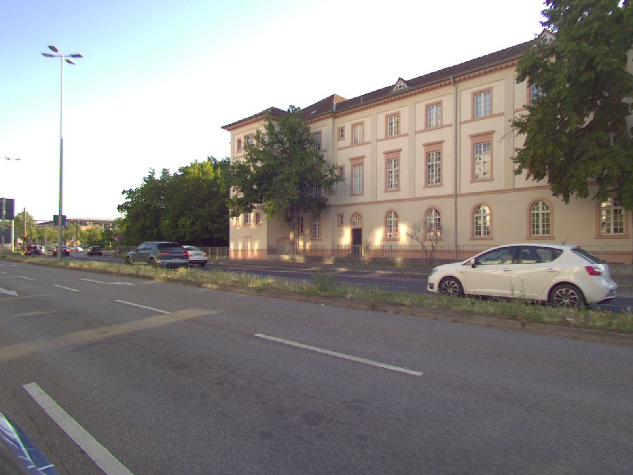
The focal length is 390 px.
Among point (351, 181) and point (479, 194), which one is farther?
point (351, 181)

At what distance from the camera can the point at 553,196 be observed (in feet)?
68.5

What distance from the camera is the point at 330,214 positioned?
114 ft

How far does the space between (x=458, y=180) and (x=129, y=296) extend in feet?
73.6

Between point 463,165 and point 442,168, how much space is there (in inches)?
61.4

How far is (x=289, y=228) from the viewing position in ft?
121

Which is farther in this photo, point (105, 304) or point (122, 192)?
point (122, 192)

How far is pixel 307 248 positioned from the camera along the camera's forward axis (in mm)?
36639

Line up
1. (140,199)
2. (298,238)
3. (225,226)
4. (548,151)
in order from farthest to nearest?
(140,199) → (225,226) → (298,238) → (548,151)

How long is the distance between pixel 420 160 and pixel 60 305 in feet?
81.9

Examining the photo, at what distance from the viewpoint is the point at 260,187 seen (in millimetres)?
33328

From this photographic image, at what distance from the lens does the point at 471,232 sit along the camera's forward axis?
2629cm

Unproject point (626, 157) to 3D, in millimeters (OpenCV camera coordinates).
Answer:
(12607, -3144, 15704)

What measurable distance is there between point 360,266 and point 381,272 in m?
4.50

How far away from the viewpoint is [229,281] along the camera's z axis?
13286 mm

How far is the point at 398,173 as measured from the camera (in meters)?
30.5

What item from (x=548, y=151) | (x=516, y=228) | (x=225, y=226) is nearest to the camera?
(x=548, y=151)

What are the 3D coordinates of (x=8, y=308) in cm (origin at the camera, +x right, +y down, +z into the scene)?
(-733, 164, 963)

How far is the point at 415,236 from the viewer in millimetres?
29234

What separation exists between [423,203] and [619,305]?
72.5ft

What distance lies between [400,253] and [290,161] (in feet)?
40.0

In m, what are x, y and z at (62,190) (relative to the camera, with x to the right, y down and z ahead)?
(-17.71, -3.15, 28.01)

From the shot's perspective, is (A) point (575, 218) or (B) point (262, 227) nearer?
(A) point (575, 218)
